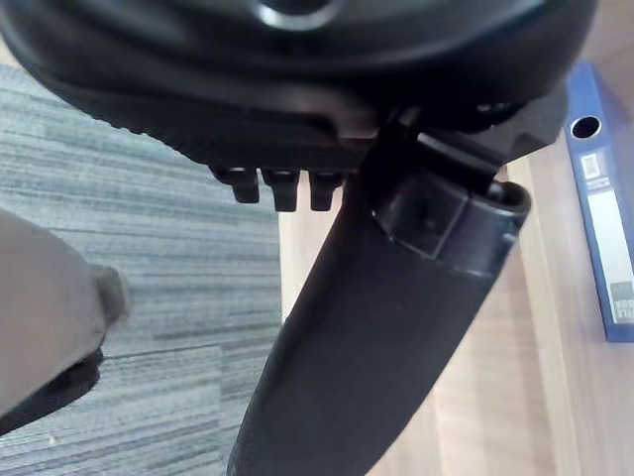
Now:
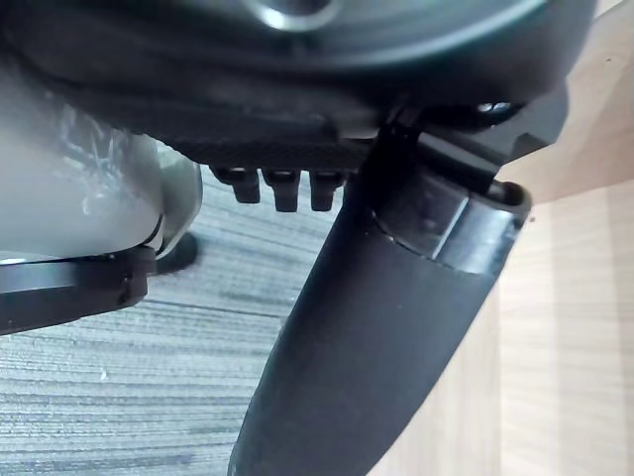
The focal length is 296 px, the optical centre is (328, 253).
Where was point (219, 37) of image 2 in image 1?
on the gripper
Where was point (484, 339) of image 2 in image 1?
hidden
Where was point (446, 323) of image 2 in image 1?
on the gripper
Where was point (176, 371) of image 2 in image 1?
[124, 419]
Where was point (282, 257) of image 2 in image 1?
[213, 287]
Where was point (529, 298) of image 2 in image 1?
hidden
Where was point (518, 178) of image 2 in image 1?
hidden
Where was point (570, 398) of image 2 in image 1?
[479, 359]
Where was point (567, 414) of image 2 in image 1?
[479, 372]
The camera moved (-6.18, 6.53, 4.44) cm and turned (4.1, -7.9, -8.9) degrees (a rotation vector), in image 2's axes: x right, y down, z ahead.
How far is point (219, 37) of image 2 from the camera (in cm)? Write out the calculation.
Same point in image 1: it moves with the camera, so can't triangulate
Depth by eye: about 4.0 cm
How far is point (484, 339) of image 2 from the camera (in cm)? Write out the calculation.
Same point in image 1: hidden, so can't triangulate
Depth by eye: about 62.1 cm
